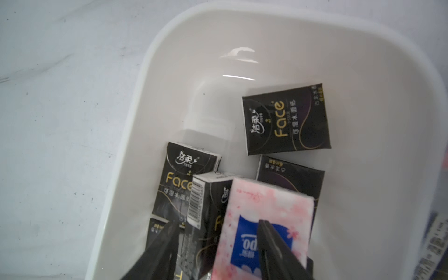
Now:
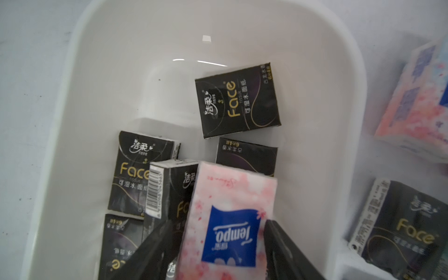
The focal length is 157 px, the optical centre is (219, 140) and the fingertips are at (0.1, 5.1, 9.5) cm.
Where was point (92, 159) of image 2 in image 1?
[144, 167]
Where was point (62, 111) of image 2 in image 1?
[130, 125]
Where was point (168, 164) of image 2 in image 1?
[209, 179]
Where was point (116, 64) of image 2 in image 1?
[172, 80]
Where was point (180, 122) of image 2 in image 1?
[223, 135]
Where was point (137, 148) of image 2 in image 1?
[182, 160]
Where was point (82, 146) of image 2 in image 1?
[139, 156]
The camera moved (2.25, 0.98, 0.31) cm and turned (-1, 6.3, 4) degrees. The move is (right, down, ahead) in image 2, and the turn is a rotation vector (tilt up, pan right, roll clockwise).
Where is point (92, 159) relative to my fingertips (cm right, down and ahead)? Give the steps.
Same point in image 1: (144, 167)
Lens distortion: small
Without the rotation = (144, 167) rotated by (1, -6.3, -4) degrees = (124, 172)
Parallax in x = 124 − 92 = 32 px
Pixels from centre = 124 − 219 = -95 px
Depth = (focal length × move right − pixels from centre × move ahead) / parallax = (157 × 2.25 − (-95) × 0.31) / 32 = (353.25 − (-29.45)) / 32 = 382.7 / 32 = 12.0 cm
Right of the camera = (x − centre x) × depth / focal length = (92 − 219) × 12.0 / 157 = -9.7 cm
Down from the camera = (y − centre y) × depth / focal length = (159 − 140) × 12.0 / 157 = 1.5 cm
From the fingertips = (right, down, depth) − fingertips = (-9.7, 1.5, 12.0) − (0.1, 5.1, 9.5) = (-9.8, -3.6, 2.5) cm
Between the fingers? no
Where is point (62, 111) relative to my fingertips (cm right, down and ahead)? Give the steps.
Same point in image 1: (130, 125)
Lens distortion: small
Without the rotation = (130, 125) rotated by (1, -6.3, -4) degrees = (104, 128)
Parallax in x = 104 − 62 = 42 px
Pixels from centre = 104 − 219 = -115 px
Depth = (focal length × move right − pixels from centre × move ahead) / parallax = (157 × 2.25 − (-115) × 0.31) / 42 = (353.25 − (-35.65)) / 42 = 388.9 / 42 = 9.3 cm
Right of the camera = (x − centre x) × depth / focal length = (62 − 219) × 9.3 / 157 = -9.3 cm
Down from the camera = (y − centre y) × depth / focal length = (111 − 140) × 9.3 / 157 = -1.7 cm
From the fingertips = (right, down, depth) − fingertips = (-9.3, -1.7, 9.3) − (0.1, 5.1, 9.5) = (-9.4, -6.8, -0.2) cm
Between the fingers? no
